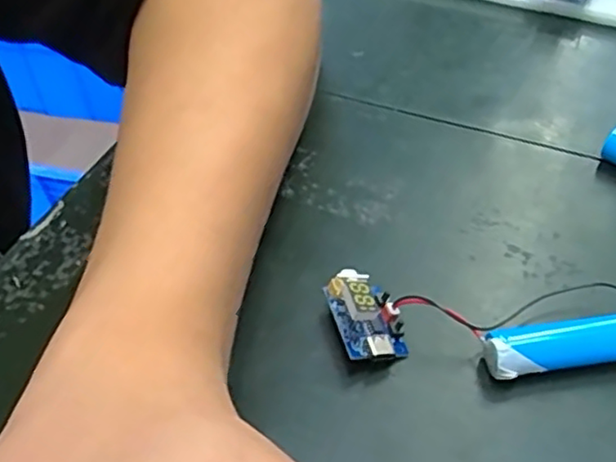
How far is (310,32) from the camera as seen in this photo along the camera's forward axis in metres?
0.240

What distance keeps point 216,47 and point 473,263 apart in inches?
4.50

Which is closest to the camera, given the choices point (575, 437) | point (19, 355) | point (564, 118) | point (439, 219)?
point (575, 437)

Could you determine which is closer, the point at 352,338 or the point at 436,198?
the point at 352,338

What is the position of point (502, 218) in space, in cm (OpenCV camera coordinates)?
(7.4, -0.5, 24.3)

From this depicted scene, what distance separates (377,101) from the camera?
11.69 inches

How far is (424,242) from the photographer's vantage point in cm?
23.8

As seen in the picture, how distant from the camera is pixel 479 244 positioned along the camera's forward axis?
236 millimetres

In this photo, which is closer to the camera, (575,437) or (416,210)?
(575,437)

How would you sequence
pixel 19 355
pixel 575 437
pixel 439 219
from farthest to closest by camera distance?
pixel 439 219 → pixel 19 355 → pixel 575 437

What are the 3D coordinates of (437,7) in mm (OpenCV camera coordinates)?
(73, -126, 361)

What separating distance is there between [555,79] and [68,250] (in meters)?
0.228

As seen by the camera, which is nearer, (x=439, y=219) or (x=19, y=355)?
(x=19, y=355)

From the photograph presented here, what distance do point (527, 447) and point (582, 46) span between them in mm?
230

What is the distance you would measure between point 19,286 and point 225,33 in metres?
0.112

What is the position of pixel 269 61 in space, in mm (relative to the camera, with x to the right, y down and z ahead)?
(-13, -57, 220)

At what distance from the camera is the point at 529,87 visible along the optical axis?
29.7 cm

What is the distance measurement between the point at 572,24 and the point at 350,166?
0.166m

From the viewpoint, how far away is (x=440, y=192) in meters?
0.253

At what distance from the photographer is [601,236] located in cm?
23.4

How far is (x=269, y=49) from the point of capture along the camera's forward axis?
223mm

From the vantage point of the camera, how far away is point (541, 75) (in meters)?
0.306
